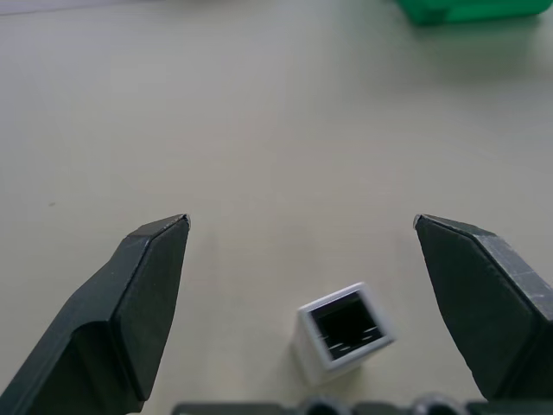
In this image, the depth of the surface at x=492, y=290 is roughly 0.068 m.
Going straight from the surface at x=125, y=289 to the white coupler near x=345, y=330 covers 0.062 m.
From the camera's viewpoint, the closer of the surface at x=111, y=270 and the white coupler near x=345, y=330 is the surface at x=111, y=270.
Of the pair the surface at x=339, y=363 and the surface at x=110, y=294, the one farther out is the surface at x=339, y=363.
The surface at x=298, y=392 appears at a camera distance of 0.109 m.
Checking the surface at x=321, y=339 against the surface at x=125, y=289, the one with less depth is the surface at x=125, y=289.
